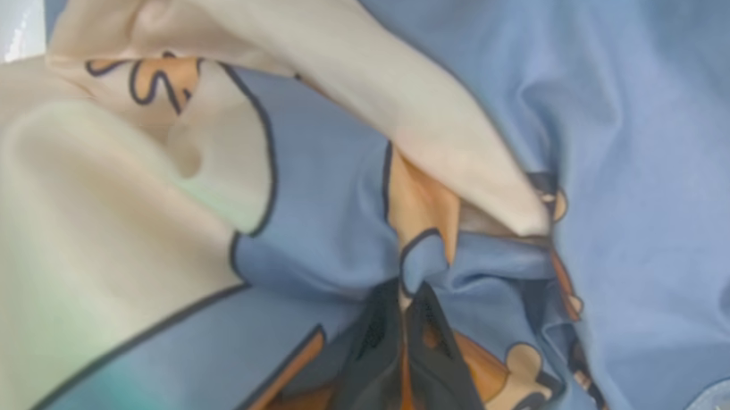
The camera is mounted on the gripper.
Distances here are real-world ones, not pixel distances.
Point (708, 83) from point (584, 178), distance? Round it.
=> 1 inch
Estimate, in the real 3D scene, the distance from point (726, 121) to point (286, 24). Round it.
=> 3 inches
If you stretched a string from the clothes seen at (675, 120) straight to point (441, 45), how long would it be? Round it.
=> 2 inches
